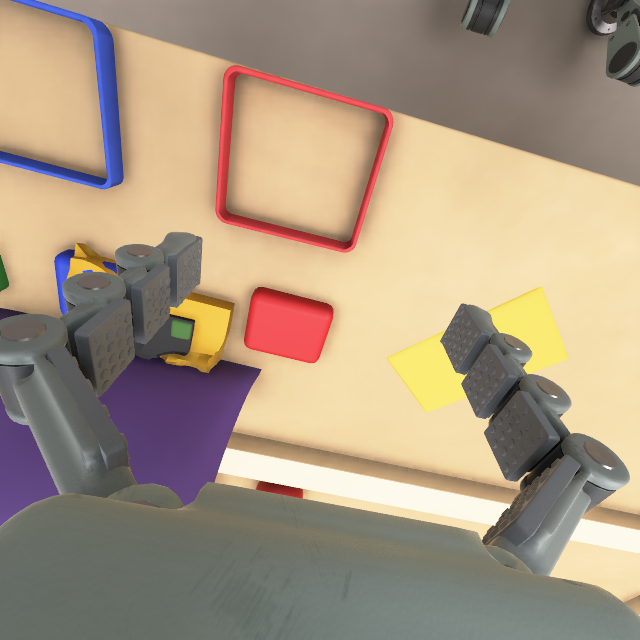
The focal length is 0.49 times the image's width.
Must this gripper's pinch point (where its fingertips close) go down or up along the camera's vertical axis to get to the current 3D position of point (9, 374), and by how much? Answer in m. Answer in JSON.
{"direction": "down", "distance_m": 0.024}

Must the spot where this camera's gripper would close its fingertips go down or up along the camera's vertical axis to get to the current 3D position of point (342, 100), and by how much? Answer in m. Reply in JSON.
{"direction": "up", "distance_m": 0.112}

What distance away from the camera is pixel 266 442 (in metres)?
0.374

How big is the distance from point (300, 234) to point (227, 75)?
100mm

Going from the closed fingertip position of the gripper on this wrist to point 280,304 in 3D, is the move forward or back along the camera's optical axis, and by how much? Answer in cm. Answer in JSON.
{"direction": "forward", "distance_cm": 11.4}

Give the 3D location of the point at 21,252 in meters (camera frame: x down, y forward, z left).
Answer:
(-0.055, 0.266, 0.241)

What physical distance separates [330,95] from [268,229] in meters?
0.088

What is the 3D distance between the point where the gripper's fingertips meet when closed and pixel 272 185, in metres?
0.119

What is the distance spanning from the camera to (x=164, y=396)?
270mm

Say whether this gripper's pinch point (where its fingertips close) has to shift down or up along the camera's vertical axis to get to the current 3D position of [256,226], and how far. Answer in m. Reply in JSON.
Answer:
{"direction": "up", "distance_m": 0.053}

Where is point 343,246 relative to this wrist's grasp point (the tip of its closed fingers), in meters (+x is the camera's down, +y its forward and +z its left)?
(-0.041, 0.089, -0.012)

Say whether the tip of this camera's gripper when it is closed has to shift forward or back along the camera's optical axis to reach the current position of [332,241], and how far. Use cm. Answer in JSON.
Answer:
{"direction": "forward", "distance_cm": 9.3}

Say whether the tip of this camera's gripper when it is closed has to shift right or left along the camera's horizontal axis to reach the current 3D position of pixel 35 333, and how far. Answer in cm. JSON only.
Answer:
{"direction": "left", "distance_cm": 6.7}

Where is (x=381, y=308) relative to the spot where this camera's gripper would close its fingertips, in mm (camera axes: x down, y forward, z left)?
(3, 127, -47)

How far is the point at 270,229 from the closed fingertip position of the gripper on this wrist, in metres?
0.105

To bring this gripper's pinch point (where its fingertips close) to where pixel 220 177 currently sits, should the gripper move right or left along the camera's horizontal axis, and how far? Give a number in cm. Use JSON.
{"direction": "left", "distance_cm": 6.9}

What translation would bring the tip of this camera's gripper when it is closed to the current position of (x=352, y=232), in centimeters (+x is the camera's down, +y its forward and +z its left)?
(-5.2, 9.4, -1.9)

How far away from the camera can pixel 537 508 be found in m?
0.069

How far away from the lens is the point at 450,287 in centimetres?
26.3

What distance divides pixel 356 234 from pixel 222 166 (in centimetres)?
9.7
